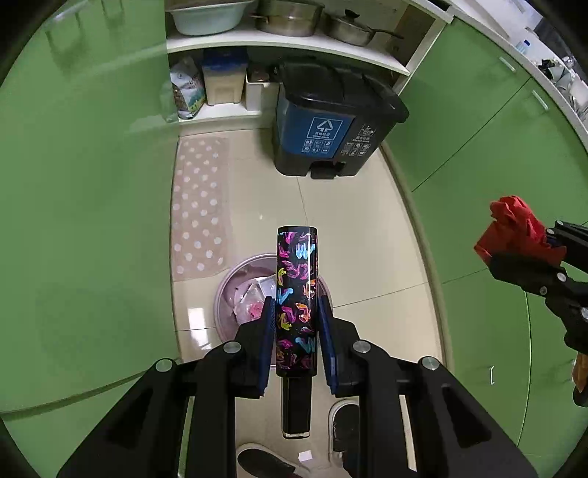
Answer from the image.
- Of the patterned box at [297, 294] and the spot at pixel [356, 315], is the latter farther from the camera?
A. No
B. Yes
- B
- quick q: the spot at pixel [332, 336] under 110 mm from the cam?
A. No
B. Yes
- B
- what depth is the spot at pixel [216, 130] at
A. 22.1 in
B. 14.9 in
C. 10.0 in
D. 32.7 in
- D
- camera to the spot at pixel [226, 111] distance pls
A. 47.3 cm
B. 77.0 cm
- B
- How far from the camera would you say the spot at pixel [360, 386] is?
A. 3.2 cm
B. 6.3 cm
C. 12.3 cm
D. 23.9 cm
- B
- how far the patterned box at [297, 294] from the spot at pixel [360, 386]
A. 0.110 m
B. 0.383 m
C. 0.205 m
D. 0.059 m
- D
